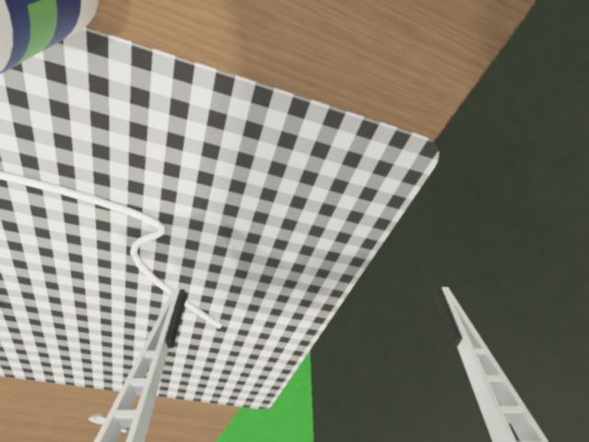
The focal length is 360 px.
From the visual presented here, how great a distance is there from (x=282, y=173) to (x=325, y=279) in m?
0.087

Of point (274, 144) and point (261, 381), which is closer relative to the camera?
point (274, 144)

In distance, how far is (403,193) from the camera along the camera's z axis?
0.617 ft

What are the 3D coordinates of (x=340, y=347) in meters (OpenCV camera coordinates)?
(0.122, 0.331, 0.929)

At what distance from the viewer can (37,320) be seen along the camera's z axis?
0.263 metres

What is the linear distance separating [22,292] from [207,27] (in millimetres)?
221

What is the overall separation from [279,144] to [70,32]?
0.291 ft

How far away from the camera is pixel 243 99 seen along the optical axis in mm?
155

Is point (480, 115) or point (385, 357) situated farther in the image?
point (385, 357)

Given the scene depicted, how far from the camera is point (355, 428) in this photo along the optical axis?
2.503ft

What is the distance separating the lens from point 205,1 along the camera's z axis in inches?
5.17

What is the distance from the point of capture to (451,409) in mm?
541

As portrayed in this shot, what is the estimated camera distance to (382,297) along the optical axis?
2.658 ft

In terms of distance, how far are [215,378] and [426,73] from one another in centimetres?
29.9

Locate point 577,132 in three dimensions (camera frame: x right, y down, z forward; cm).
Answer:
(37.8, -11.9, 47.5)

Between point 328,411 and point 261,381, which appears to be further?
point 328,411

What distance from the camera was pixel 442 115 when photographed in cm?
16.1
